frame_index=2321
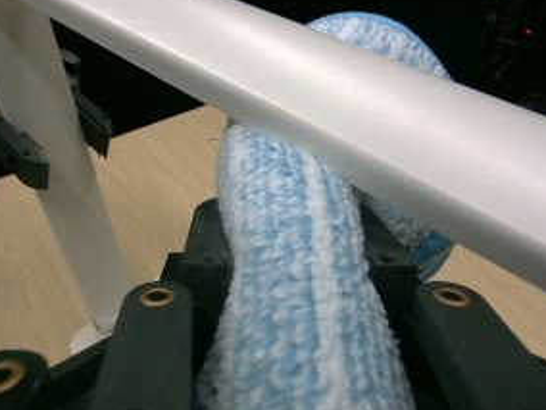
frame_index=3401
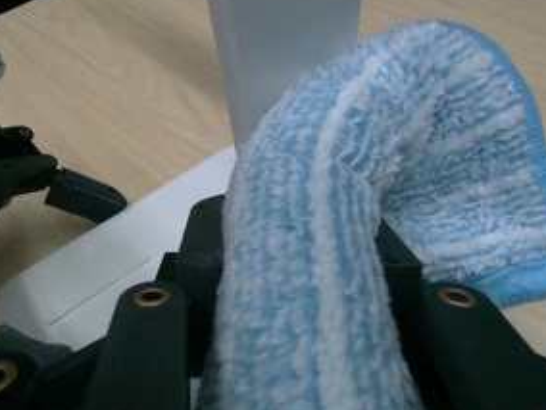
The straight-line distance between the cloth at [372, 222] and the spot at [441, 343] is 1 inch.
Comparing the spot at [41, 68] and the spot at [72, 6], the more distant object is the spot at [72, 6].
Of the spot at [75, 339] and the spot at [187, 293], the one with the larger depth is the spot at [75, 339].
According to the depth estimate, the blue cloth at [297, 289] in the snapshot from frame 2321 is 3 inches from the camera.
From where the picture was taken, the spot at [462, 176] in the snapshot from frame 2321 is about 3 inches away.
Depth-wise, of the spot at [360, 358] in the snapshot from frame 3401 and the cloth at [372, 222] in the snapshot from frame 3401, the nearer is the spot at [360, 358] in the snapshot from frame 3401.
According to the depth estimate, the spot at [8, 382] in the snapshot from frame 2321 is 2 inches from the camera.
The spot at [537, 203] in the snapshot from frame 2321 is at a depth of 3 inches.
